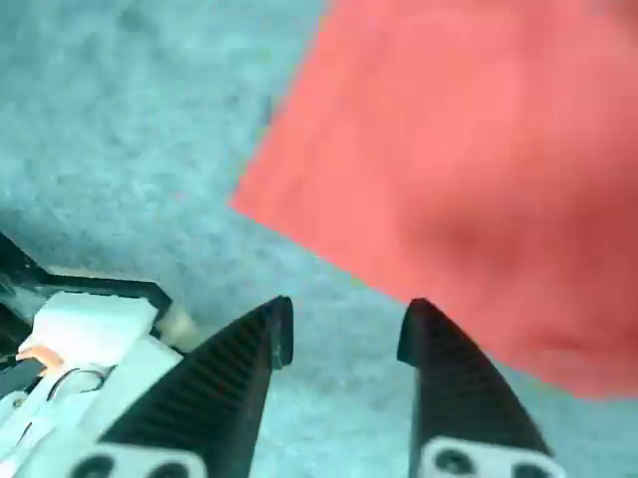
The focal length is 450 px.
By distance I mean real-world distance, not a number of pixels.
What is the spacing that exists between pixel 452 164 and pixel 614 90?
0.053 meters

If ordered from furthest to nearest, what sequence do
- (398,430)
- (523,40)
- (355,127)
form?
1. (398,430)
2. (355,127)
3. (523,40)

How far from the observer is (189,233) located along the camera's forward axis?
0.651 ft

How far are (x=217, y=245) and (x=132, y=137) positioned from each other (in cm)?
5.6

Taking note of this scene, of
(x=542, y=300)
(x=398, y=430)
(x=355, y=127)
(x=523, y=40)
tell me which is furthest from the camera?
(x=398, y=430)

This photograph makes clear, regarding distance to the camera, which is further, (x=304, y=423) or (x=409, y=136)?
(x=304, y=423)

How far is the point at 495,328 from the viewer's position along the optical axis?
0.656 ft

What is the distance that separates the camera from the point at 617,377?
0.204 m

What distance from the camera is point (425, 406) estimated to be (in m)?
0.089

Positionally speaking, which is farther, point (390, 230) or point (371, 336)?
point (371, 336)

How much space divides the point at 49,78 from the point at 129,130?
34 mm

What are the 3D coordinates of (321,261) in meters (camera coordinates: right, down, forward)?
(-0.003, 0.009, 0.195)

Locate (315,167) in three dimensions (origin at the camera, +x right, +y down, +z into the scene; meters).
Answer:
(-0.005, -0.027, 0.171)

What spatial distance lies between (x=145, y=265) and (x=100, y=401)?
2.54 inches

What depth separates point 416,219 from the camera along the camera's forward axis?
176mm

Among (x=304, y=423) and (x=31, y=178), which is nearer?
(x=31, y=178)

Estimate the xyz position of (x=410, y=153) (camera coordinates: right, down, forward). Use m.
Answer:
(0.030, -0.031, 0.162)

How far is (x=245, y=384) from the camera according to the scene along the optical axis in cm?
9.7

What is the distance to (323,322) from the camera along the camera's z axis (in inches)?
8.48

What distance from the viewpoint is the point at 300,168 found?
0.172m

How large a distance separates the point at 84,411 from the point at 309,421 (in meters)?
0.120

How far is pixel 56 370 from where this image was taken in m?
0.234

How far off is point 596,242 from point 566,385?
8.2 cm
